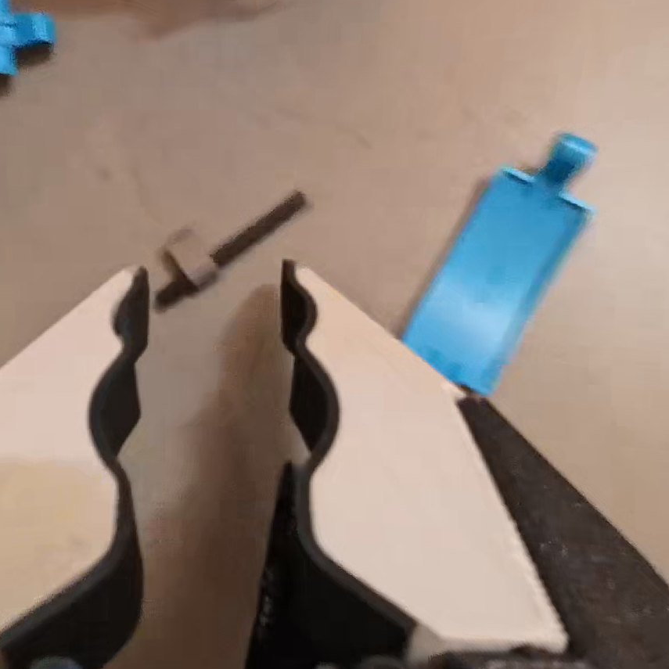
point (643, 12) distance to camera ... 0.173 m
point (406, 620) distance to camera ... 0.067 m
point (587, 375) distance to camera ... 0.164 m
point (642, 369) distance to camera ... 0.165 m
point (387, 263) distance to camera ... 0.167 m
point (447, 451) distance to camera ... 0.089 m
